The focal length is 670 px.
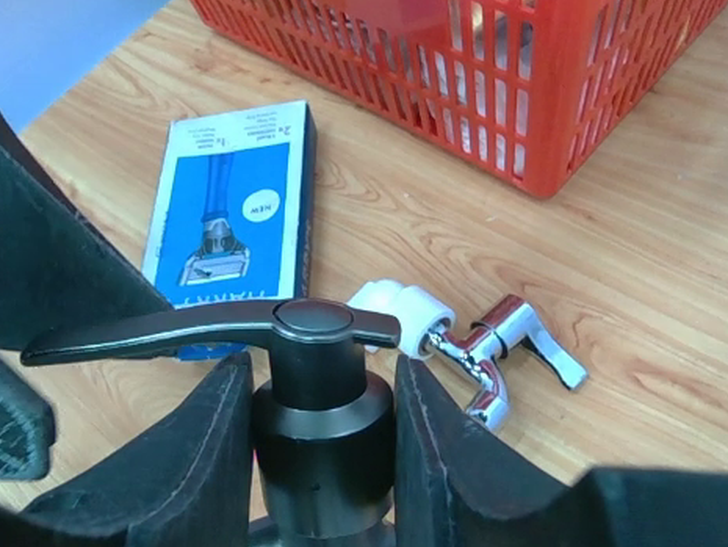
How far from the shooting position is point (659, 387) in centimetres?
38.6

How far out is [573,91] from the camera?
36.4cm

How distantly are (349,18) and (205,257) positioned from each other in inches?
7.23

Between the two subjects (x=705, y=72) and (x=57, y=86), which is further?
(x=57, y=86)

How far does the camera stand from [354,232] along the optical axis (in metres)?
0.480

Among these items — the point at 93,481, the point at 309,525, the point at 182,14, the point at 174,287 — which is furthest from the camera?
the point at 182,14

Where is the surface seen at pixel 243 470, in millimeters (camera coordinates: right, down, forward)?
(-22, 35, 119)

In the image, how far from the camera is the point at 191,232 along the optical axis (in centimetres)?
46.7

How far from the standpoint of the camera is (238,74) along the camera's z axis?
1.958 ft

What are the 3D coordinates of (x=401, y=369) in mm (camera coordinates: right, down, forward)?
(7, 19, 136)

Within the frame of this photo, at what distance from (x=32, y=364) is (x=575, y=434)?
0.996ft

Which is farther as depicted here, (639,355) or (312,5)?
(312,5)

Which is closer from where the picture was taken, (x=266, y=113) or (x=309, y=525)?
(x=309, y=525)

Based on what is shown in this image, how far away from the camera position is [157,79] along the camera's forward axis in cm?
61.4

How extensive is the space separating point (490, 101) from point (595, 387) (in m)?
0.177

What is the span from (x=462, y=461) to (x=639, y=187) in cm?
41.7

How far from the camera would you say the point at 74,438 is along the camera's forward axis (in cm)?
42.8

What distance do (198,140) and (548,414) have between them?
322 millimetres

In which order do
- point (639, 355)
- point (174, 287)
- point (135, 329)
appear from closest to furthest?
point (135, 329), point (639, 355), point (174, 287)

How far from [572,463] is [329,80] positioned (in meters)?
0.338

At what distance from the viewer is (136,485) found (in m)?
0.078

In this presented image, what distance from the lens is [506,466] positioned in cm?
8.6

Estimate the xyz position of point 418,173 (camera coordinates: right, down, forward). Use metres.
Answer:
(0.039, -0.073, 0.500)
